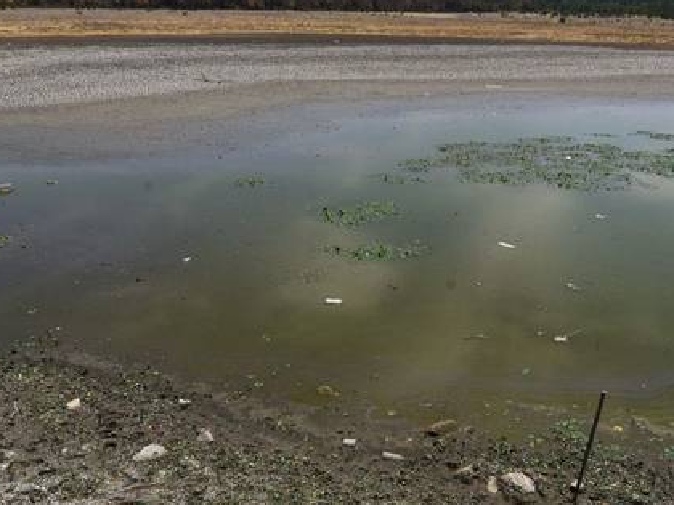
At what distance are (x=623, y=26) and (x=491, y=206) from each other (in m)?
66.1

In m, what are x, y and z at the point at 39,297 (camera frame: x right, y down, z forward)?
(-4.49, 0.73, 11.58)

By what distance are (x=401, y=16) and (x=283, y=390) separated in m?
72.1

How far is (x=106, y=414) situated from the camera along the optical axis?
807 cm

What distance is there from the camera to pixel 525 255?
13.6 metres

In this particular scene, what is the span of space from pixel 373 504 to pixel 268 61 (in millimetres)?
37225

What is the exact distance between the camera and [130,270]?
12814 millimetres

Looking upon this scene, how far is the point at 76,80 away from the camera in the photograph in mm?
32765

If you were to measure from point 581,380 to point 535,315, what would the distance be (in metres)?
2.10

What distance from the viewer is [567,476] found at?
6.94 meters

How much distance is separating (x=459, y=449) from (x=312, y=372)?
2433 mm

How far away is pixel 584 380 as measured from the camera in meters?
9.02

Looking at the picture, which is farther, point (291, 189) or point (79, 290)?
point (291, 189)

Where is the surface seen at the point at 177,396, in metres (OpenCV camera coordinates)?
(-1.83, 1.69, 8.56)

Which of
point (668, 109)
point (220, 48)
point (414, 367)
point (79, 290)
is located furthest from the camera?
point (220, 48)

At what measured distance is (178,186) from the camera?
59.2ft

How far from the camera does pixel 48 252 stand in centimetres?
1362

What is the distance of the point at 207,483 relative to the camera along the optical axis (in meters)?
6.79

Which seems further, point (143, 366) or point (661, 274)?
point (661, 274)

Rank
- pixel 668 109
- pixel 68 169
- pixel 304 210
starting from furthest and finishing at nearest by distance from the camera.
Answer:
1. pixel 668 109
2. pixel 68 169
3. pixel 304 210

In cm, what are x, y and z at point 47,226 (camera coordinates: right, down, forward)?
(-563, -44, 1507)

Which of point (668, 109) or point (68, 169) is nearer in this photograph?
point (68, 169)

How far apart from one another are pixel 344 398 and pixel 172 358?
2.45 meters
